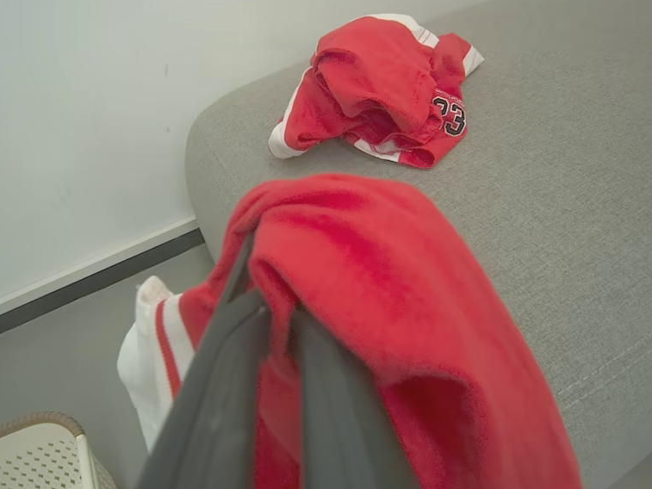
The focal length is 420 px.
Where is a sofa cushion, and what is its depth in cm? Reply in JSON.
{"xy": [647, 142], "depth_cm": 31.1}
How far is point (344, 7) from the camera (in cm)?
72.1
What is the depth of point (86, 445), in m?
0.44
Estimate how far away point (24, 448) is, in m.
0.51
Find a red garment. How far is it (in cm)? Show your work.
Location: (380, 92)
Endpoints: (372, 155), (382, 14)
Size in the image = √((382 - 372)² + (155 - 14)²) = 141 px
True size ≈ 11.5 cm
Distance from the camera = focal length · true size / size in the image = 420 · 11.5 / 141 = 34.3 cm
